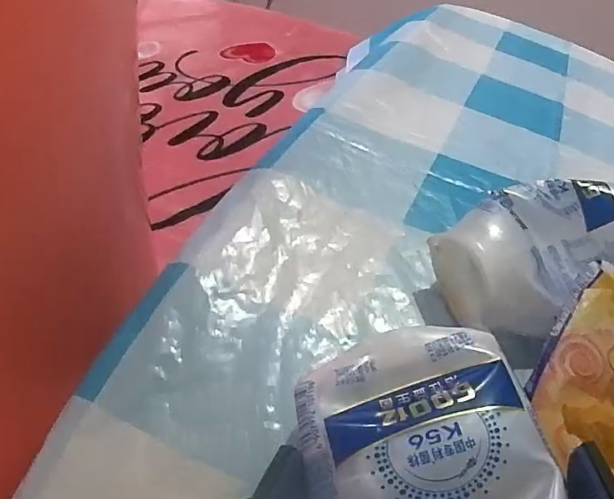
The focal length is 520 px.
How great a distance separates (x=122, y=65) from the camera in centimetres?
16.1

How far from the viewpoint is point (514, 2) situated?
1.197 meters

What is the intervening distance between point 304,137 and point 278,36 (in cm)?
39.9

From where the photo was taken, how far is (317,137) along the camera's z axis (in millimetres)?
225

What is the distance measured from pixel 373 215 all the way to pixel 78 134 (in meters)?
0.110

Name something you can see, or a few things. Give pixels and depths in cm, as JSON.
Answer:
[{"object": "pink bedspread", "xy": [212, 89], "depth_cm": 46.9}, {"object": "white milk pouch", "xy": [437, 491], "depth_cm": 9.6}]

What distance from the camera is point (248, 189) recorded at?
19.7 centimetres

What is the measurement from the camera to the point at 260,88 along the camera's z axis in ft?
1.554

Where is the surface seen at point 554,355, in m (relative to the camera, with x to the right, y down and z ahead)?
(0.066, 0.028, 0.124)

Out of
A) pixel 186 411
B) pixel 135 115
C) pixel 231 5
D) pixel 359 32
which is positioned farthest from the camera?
pixel 359 32

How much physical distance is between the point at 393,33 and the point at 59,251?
0.275m

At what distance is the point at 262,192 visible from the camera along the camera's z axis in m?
0.196

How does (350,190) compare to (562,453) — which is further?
(350,190)

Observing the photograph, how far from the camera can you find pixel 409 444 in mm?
103

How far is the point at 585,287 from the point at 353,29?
1.521 metres

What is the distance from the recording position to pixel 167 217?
344 mm

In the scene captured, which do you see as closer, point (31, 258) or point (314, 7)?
point (31, 258)

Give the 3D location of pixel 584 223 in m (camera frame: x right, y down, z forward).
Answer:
(0.097, -0.011, 0.163)
